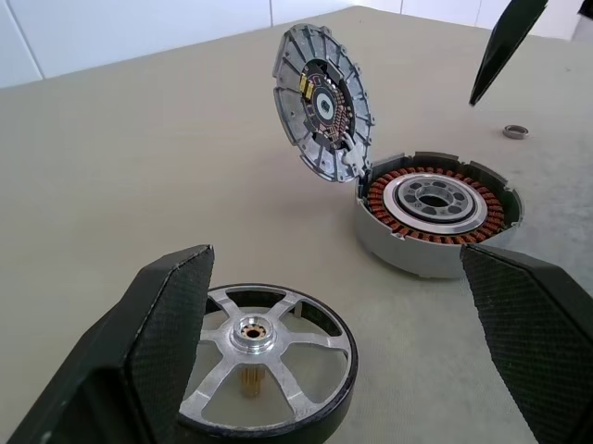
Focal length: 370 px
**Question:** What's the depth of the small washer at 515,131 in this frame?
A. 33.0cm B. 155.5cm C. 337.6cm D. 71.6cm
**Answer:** A

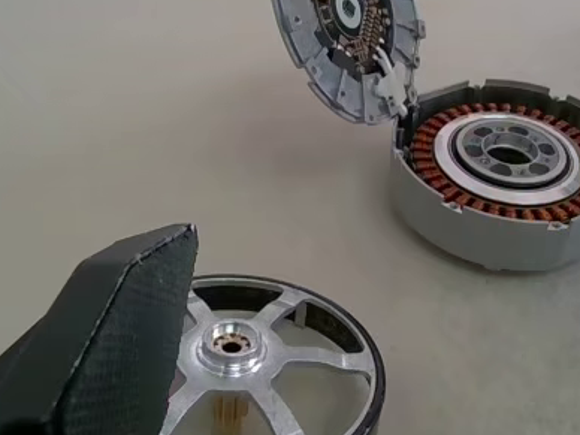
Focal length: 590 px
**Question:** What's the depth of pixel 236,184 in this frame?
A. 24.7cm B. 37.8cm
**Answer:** A

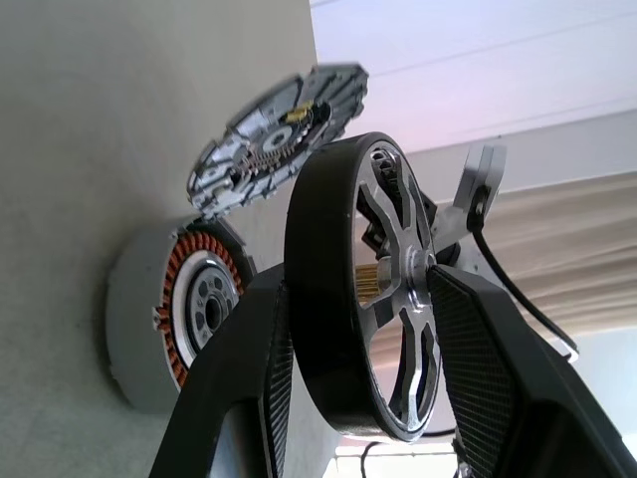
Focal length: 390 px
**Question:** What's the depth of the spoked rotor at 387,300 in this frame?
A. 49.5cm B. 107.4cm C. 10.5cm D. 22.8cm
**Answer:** C

